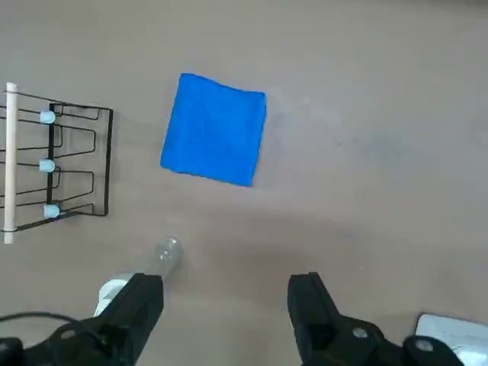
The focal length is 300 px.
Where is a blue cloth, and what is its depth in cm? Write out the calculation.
Location: (212, 140)
Edge pixels: (204, 176), (226, 86)
Apparent size = sqrt((226 - 204)^2 + (176 - 86)^2) = 93 px
Real size ≈ 18.2 cm
Distance = focal length * real size / apparent size = 300 * 18.2 / 93 = 58.7 cm
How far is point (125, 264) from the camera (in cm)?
63.7
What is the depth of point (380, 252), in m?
0.600
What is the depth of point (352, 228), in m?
0.598
